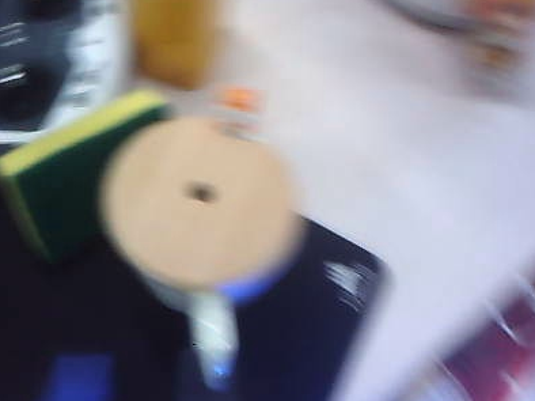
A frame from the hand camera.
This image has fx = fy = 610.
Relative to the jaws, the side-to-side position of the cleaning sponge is 0.08 m left.
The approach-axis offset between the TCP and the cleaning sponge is 0.22 m.
